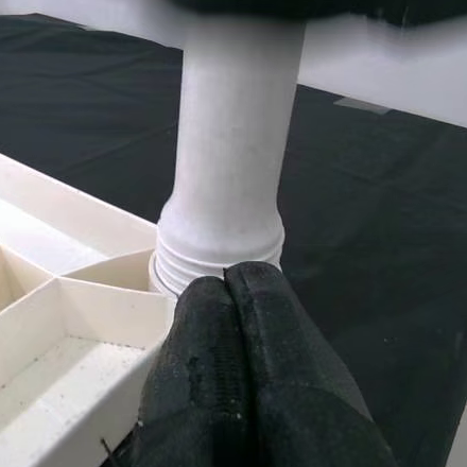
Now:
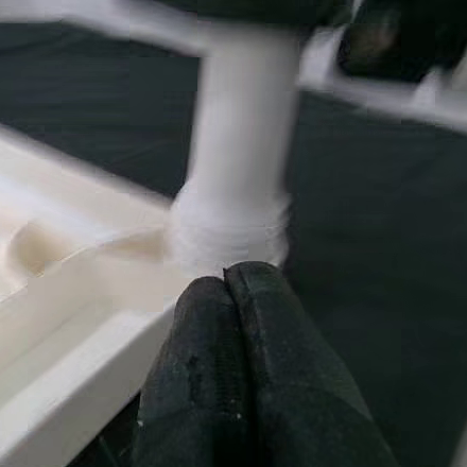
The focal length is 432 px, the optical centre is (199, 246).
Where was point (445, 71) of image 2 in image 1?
moved
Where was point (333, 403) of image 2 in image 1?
on the gripper
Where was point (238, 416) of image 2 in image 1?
on the gripper
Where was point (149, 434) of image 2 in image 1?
on the gripper
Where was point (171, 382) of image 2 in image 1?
on the gripper
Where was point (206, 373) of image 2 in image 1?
on the gripper
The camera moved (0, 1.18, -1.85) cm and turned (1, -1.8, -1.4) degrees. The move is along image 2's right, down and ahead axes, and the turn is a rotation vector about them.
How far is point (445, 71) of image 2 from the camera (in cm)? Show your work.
Match in image 1: it moved, so can't triangulate
Depth ≈ 12.5 cm
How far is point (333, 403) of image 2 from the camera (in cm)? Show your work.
Match in image 1: it moves with the camera, so can't triangulate
Depth ≈ 6.0 cm
